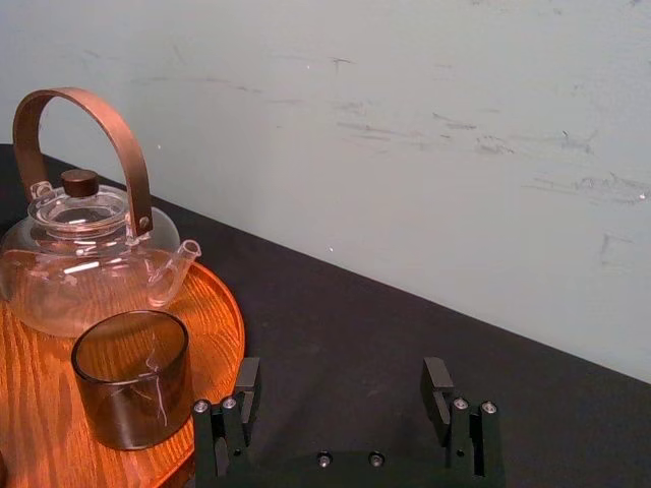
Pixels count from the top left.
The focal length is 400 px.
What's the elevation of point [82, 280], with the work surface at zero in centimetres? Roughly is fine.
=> Approx. 6 cm
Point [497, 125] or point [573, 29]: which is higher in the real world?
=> Point [573, 29]
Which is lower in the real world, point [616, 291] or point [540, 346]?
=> Point [540, 346]
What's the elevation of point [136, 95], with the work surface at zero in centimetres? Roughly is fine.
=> Approx. 14 cm
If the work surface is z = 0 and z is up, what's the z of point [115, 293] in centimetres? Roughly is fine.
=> Approx. 5 cm
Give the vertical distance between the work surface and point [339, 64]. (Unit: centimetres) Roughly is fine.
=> Approx. 22 cm
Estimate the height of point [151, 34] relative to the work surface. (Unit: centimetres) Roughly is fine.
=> Approx. 22 cm
